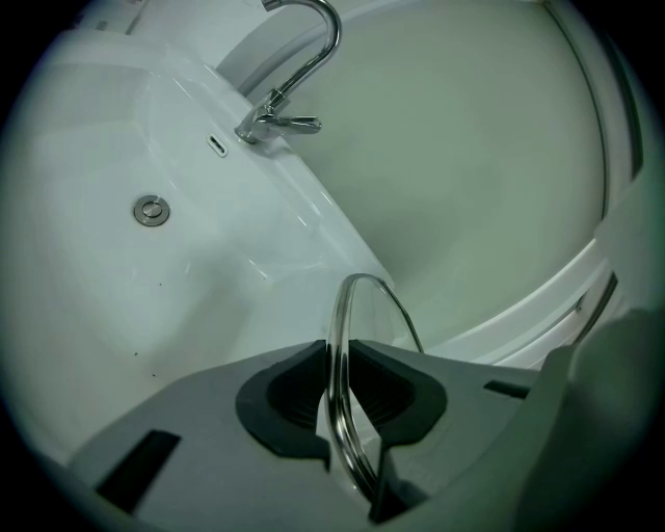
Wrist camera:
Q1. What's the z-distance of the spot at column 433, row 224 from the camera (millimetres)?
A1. 479

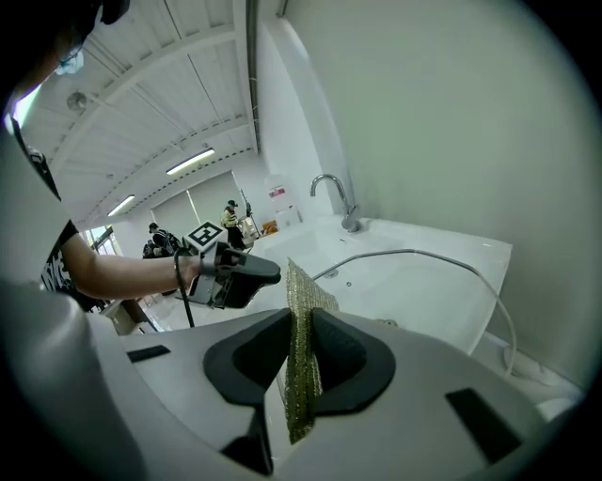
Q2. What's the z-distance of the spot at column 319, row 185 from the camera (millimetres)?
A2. 863

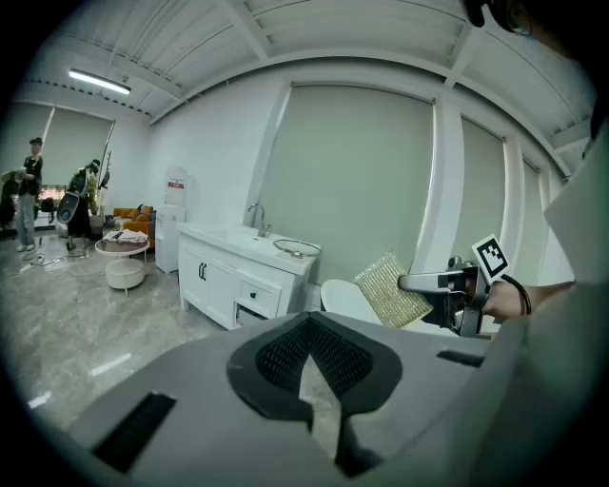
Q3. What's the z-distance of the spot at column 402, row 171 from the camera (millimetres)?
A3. 1054

